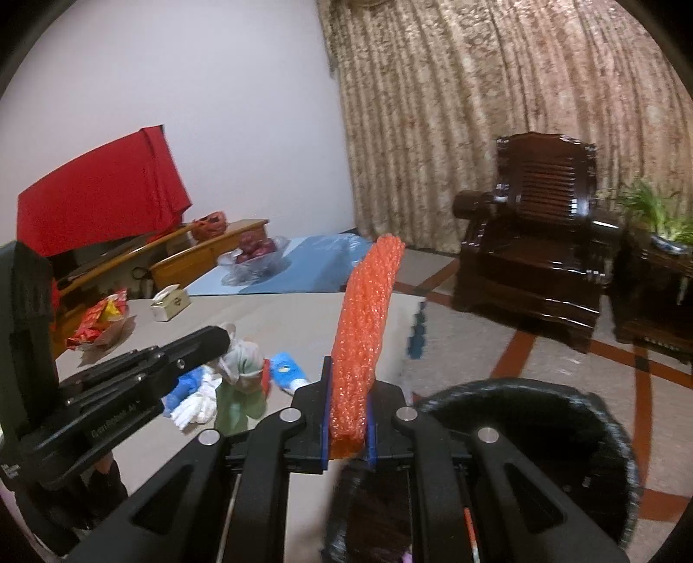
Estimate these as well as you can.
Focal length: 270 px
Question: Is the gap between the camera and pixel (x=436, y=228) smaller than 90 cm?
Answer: no

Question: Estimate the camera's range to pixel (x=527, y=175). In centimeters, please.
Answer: Maybe 124.7 cm.

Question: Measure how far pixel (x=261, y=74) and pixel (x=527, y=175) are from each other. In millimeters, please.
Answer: Roughly 2182 mm.

